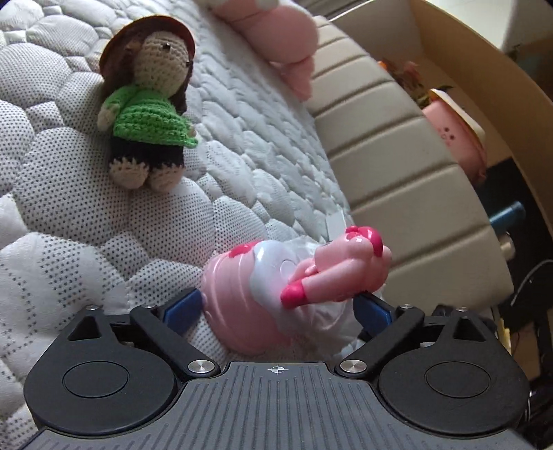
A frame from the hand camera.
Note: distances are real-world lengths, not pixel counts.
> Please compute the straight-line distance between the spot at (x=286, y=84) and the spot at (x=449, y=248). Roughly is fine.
656 mm.
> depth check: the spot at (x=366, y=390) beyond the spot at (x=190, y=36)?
No.
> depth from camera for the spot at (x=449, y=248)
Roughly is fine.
511 mm.
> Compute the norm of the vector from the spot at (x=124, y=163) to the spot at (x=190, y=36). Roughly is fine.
116 mm.
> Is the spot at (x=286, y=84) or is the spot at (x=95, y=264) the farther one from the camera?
The spot at (x=286, y=84).
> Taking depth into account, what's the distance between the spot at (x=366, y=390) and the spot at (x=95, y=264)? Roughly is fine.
123 mm.
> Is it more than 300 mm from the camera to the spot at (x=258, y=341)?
No.
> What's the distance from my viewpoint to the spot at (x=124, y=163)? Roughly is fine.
120 mm.
